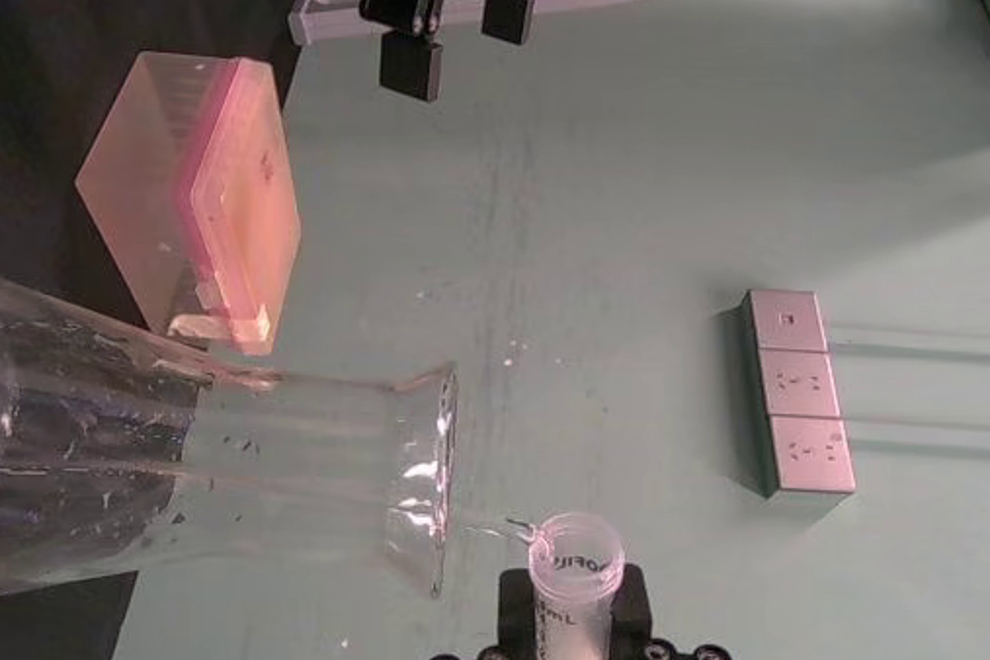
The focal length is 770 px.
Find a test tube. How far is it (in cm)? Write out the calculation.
Pixel: (575, 545)
Edge pixels: (536, 629), (610, 629)
Apparent size = 610 - 536 = 74 px
Physical size ≈ 1.4 cm
Distance = focal length · physical size / apparent size = 770 · 1.4 / 74 = 14.6 cm
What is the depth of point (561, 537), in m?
0.147
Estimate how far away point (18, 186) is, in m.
0.255
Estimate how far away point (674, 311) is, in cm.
94.8
